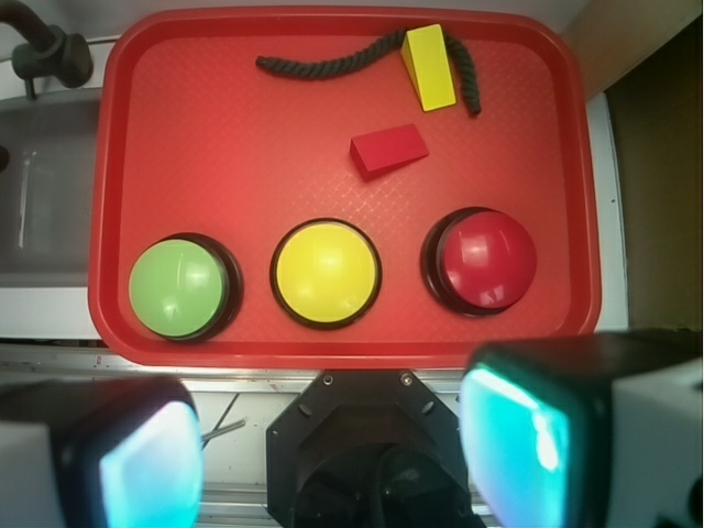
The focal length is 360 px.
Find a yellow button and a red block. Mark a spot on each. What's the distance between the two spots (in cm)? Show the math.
Yellow button: at (326, 272), depth ≈ 25.6 cm
Red block: at (387, 149), depth ≈ 28.2 cm
Difference in the image plane ≈ 10.7 cm
Depth difference = 28.2 - 25.6 = 2.6 cm
Distance = √(difference in the image plane² + depth difference²) = √(10.7² + 2.6²) = 11.0 cm
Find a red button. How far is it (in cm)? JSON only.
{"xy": [481, 262], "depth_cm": 25.6}
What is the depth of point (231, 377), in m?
0.28
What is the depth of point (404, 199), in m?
0.30
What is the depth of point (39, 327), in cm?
28.8
